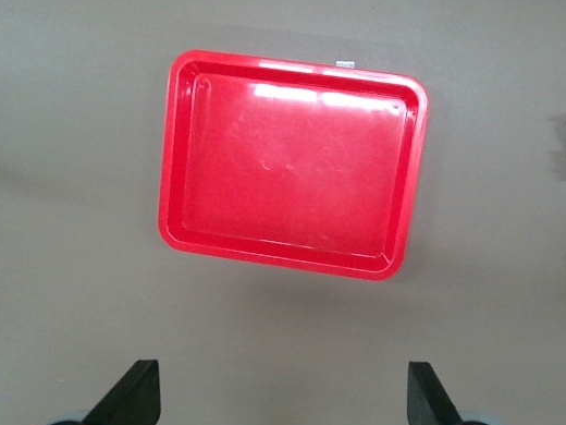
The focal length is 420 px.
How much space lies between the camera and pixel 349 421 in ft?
2.039

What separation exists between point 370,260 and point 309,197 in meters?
0.120

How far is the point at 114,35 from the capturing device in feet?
1.909

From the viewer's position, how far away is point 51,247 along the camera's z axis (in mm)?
649

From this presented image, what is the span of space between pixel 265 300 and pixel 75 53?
1.413 ft

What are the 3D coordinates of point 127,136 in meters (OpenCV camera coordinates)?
(-0.216, -0.106, 0.603)

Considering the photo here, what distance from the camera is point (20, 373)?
0.695 meters

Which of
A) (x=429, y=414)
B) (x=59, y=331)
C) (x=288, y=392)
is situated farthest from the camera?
(x=59, y=331)

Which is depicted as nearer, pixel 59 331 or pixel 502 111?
pixel 502 111

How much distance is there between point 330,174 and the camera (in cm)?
56.6

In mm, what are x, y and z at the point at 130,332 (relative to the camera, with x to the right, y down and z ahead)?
(-230, 182, 653)

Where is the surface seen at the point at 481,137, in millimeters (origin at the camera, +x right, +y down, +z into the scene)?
(257, -97, 528)

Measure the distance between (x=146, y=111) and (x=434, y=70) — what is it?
389mm

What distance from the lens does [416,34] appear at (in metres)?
0.521

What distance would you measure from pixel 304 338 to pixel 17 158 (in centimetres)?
49.0

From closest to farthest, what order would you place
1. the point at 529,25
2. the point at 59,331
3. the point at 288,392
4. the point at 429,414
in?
1. the point at 429,414
2. the point at 529,25
3. the point at 288,392
4. the point at 59,331

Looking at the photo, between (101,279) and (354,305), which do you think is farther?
(101,279)

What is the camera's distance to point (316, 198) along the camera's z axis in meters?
0.574

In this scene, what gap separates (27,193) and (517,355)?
741 millimetres

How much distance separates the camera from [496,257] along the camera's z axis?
54.9cm

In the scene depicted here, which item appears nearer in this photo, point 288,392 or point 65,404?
point 288,392

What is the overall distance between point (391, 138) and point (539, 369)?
384 millimetres

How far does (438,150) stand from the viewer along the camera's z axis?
0.539m
